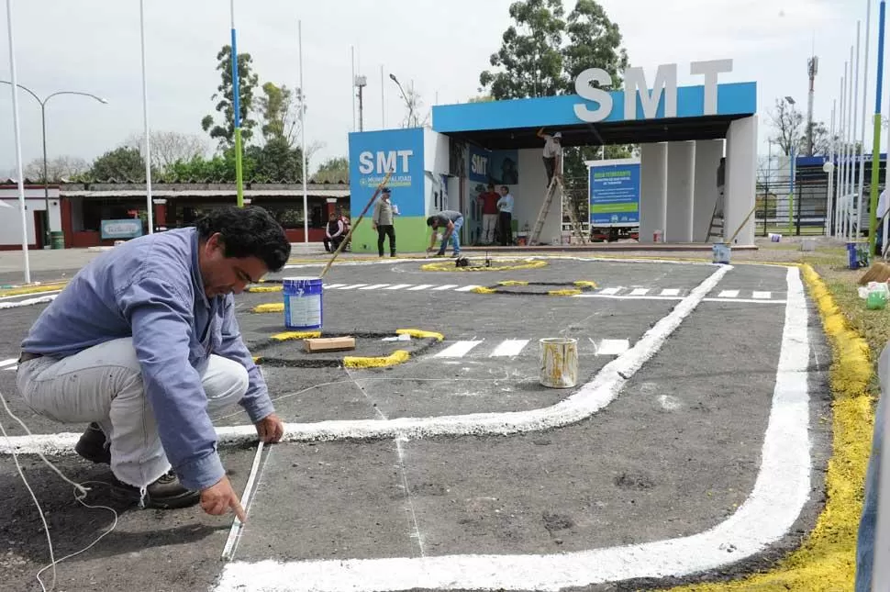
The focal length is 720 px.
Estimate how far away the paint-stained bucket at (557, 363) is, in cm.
475.4
